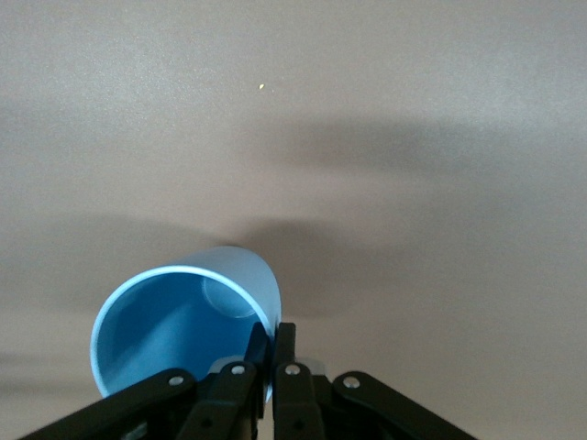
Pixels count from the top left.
When the light-blue cup @ <184, 340> and the surface at <261, 354> are compared by distance to the camera, the closer is the surface at <261, 354>.
From the camera's viewpoint, the farther of the surface at <404, 379> and the surface at <260, 380> is the surface at <404, 379>.
The surface at <213, 32> lies at a distance from the light-blue cup @ <184, 340> of about 187 millimetres.
The camera is separated from the surface at <53, 141> by 231 millimetres.
The distance from the camera to the surface at <472, 104> is 241 millimetres.
In this image, the depth of the surface at <213, 32> is roughly 219 millimetres.
